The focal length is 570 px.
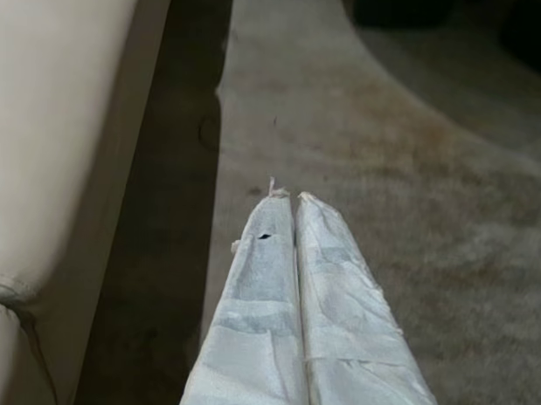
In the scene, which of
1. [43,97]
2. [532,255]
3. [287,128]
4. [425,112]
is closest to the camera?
[43,97]

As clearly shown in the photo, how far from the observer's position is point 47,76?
473mm

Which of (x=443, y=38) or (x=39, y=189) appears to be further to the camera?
(x=443, y=38)

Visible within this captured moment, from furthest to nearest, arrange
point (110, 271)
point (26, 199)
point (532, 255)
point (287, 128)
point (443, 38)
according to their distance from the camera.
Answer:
point (443, 38)
point (287, 128)
point (532, 255)
point (110, 271)
point (26, 199)

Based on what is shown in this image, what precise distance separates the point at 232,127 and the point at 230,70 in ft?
0.565

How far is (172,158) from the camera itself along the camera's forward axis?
3.333ft

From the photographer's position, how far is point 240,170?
102.5 cm

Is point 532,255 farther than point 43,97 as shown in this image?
Yes

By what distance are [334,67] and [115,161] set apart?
79.2 centimetres

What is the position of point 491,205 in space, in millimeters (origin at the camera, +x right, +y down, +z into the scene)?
(405, 8, 1076)

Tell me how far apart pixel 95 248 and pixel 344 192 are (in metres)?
0.596

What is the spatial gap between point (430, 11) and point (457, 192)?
1.700ft

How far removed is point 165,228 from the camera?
3.006ft

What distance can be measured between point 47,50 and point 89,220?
15.8 cm

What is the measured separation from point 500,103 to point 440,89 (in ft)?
0.436

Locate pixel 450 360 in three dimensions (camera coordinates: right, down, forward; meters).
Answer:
(0.267, 0.237, 0.851)

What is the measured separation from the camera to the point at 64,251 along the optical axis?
0.396 meters

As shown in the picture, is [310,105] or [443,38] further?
[443,38]

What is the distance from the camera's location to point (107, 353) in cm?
76.3

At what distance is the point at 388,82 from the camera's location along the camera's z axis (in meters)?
1.266

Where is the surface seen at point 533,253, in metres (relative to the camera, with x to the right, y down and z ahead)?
(0.458, 0.091, 1.016)

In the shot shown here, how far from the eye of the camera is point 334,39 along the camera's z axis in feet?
4.399

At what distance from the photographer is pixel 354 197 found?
3.380 feet
